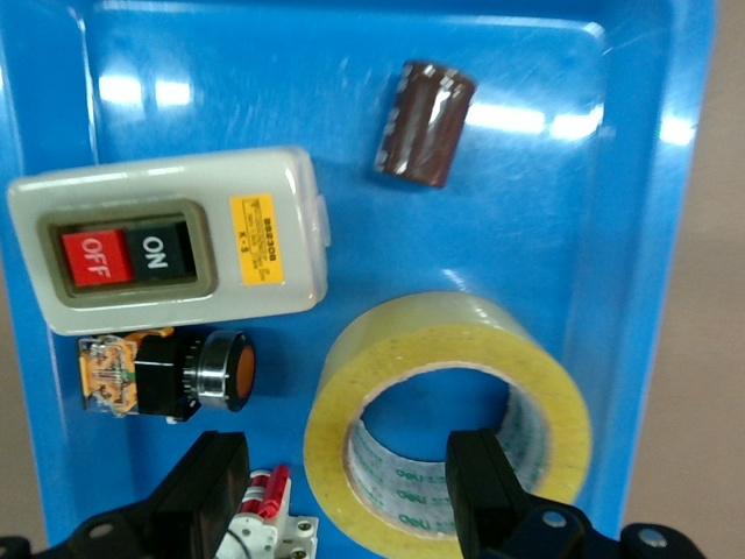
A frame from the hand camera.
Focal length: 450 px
The straight-line distance between the gripper tips and the blue tray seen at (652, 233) is 14 cm.
The straight-line distance between the gripper tips and the dark brown cylinder is 13 cm.
The straight-line distance between the gripper tips and the grey switch box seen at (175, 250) is 9 cm.
The straight-line distance between the gripper tips and the black push-button is 8 cm.
The straight-line distance between the gripper tips and the tape is 6 cm.
